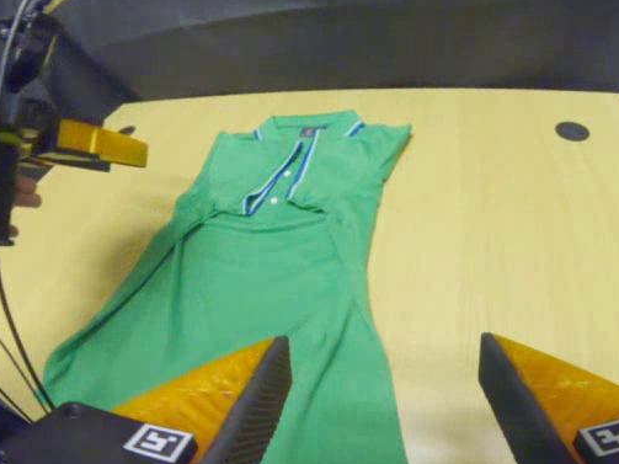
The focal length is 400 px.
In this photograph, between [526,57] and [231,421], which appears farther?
[526,57]

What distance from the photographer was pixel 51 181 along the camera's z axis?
696mm

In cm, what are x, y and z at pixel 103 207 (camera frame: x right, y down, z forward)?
(-33.1, -3.1, 57.1)

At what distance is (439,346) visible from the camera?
1.000ft

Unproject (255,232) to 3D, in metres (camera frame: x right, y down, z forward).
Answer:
(-0.062, 0.001, 0.452)

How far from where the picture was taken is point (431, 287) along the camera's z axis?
1.151ft

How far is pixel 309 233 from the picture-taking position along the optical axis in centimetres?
43.3

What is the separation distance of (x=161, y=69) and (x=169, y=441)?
0.872m

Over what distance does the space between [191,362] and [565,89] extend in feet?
2.384

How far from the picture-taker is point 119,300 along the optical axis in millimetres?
409

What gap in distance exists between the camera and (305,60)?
65.8 centimetres

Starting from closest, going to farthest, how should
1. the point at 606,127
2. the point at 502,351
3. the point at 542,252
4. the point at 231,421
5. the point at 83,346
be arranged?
1. the point at 231,421
2. the point at 502,351
3. the point at 542,252
4. the point at 83,346
5. the point at 606,127

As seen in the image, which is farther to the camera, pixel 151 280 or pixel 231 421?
pixel 151 280

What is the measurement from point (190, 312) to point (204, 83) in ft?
1.941

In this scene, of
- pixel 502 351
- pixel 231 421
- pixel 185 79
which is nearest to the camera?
pixel 231 421

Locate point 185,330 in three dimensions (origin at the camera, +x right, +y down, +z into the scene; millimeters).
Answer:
(-126, 114, 373)

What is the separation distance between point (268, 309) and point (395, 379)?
0.140 m

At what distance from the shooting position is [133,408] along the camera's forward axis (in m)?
0.100

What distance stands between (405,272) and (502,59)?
466 mm

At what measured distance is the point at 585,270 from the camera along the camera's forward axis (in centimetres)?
30.9

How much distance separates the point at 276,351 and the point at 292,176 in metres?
0.393

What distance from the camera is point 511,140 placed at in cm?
47.9

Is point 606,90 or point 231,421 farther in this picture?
point 606,90
